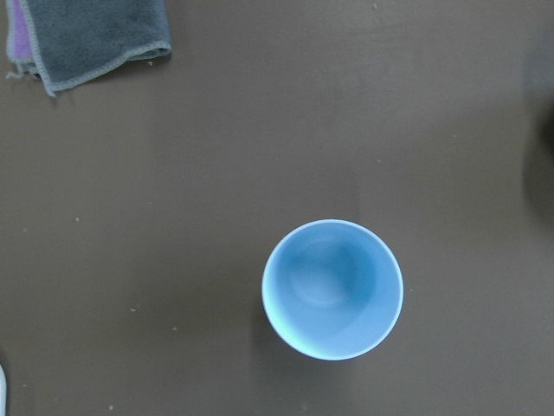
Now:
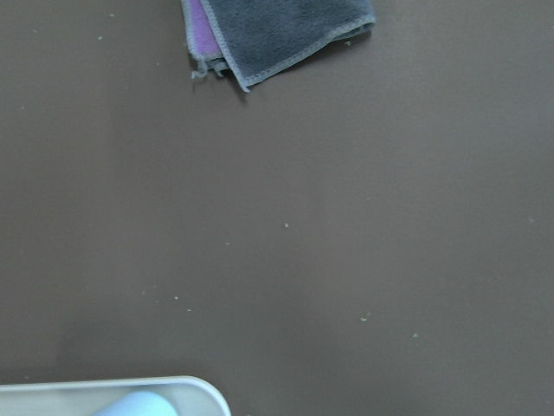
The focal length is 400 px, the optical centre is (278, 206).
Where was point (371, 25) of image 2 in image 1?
[167, 50]
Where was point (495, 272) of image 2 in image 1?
[248, 280]
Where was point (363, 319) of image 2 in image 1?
[132, 309]
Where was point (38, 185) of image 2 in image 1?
out of view
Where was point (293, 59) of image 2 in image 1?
[97, 71]
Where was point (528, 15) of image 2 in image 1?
[305, 57]
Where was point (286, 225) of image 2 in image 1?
[77, 219]
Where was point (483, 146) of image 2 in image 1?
[252, 169]
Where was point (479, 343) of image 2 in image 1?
[227, 341]
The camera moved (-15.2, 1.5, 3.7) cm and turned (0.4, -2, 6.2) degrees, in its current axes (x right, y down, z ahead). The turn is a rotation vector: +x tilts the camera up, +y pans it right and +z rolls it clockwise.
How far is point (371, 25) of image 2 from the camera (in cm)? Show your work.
Match in image 1: (167, 50)
Lens distortion: small
Without the rotation = (167, 50) rotated by (-0.4, 2, -6.2) degrees = (166, 67)
Disparity in x = 166 - 371 = -205 px
Pixels from centre = 166 - 278 = -112 px
Depth = (focal length × move right - pixels from centre × move ahead) / disparity = (400 × (-15.2) - (-112) × 3.7) / (-205) = (-6080 - (-414.4)) / (-205) = -5665.6 / (-205) = 27.6 cm
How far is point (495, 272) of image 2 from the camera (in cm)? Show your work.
Match in image 1: (248, 280)
Lens distortion: small
Without the rotation = (248, 280) rotated by (-0.4, 2, -6.2) degrees = (270, 285)
Disparity in x = 270 - 495 = -225 px
Pixels from centre = 270 - 278 = -8 px
Depth = (focal length × move right - pixels from centre × move ahead) / disparity = (400 × (-15.2) - (-8) × 3.7) / (-225) = (-6080 - (-29.6)) / (-225) = -6050.4 / (-225) = 26.9 cm
